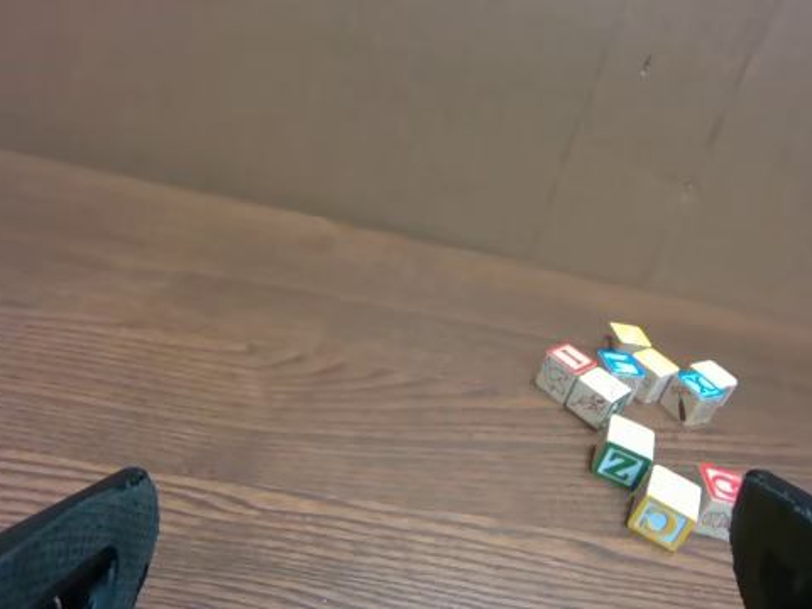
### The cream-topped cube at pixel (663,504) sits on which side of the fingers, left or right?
right

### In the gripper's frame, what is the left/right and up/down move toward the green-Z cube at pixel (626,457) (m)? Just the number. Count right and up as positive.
0.120, -0.165

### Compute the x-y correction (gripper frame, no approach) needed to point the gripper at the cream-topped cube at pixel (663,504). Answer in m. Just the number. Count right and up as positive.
0.129, -0.166

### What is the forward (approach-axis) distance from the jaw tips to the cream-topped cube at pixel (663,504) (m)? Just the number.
0.159

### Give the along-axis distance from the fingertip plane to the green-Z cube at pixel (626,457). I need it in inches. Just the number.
7.8

